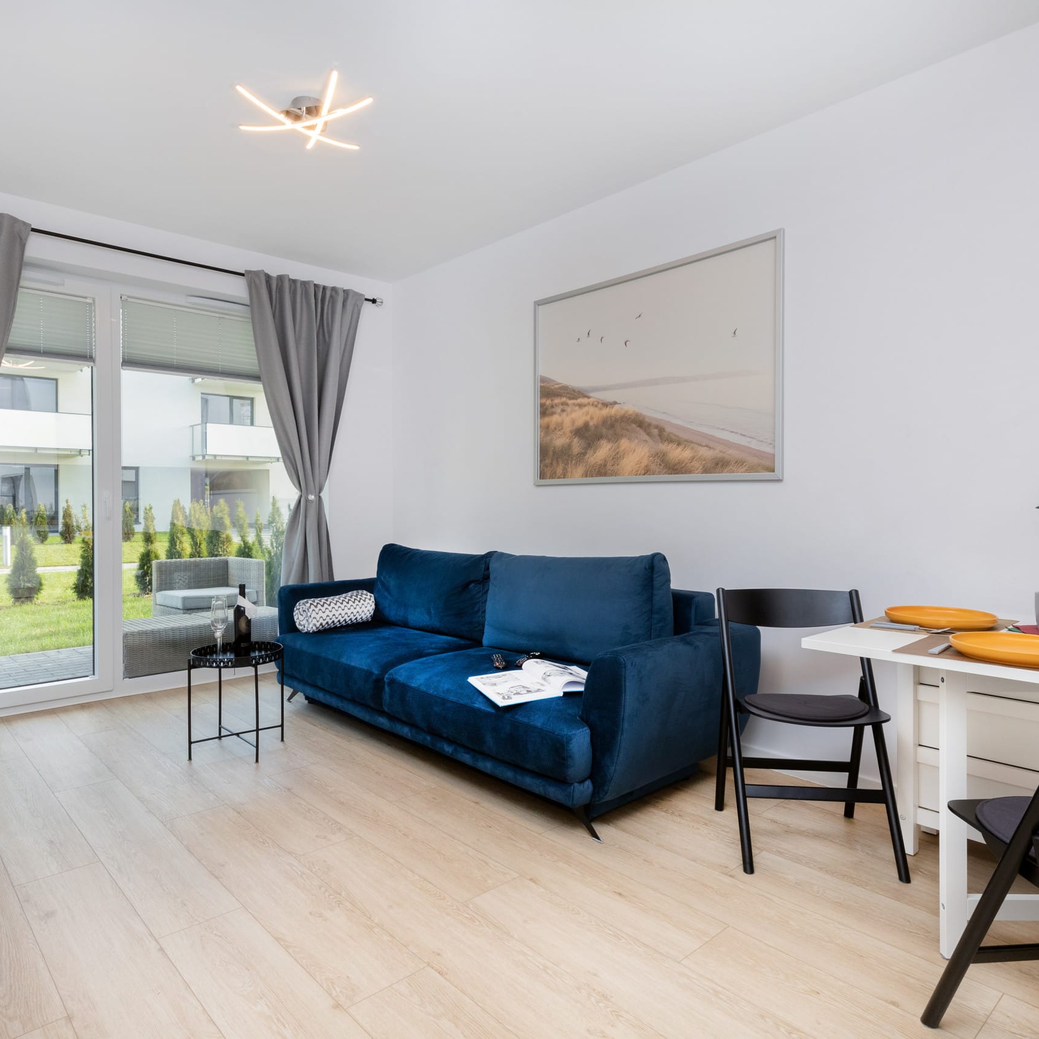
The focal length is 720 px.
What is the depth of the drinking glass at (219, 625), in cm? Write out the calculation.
Opposite edges: (219, 594), (219, 651)
Actual span ≈ 26.4 cm
Span in the image = 651 − 594 = 57 px
Distance = focal length × actual span / span in the image = 720 × 26.4 / 57 = 333.5 cm
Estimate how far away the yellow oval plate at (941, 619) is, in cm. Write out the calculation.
Opposite edges: (885, 614), (997, 621)
Actual span ≈ 35.3 cm
Span in the image = √((997 − 885)² + (621 − 614)²) = 112 px
Distance = focal length × actual span / span in the image = 720 × 35.3 / 112 = 226.9 cm
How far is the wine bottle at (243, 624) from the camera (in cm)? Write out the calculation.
Opposite edges: (242, 584), (242, 656)
Actual span ≈ 34.4 cm
Span in the image = 656 − 584 = 72 px
Distance = focal length × actual span / span in the image = 720 × 34.4 / 72 = 344.0 cm
